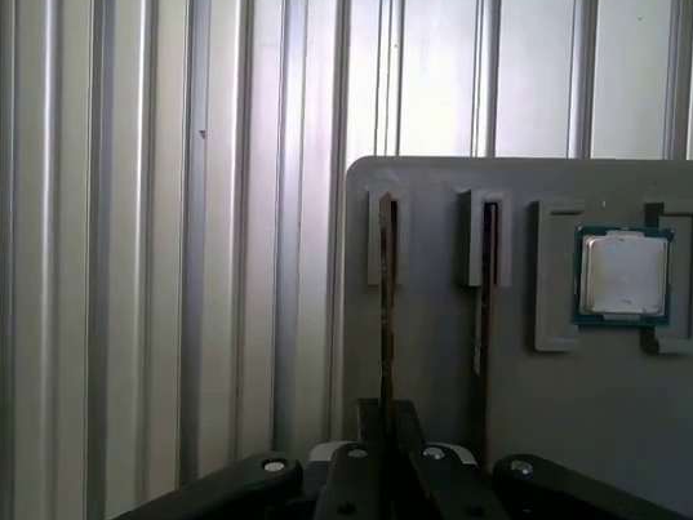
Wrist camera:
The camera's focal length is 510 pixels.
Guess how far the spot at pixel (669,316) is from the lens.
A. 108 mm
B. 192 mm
B
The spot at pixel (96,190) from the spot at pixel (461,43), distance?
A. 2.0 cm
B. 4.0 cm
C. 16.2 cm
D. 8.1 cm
C
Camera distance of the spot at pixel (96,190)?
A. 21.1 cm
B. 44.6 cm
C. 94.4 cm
A
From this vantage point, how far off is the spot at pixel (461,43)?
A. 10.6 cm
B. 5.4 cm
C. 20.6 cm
C
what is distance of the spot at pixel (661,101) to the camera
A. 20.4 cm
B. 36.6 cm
A
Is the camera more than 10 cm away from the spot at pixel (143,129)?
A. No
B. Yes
B
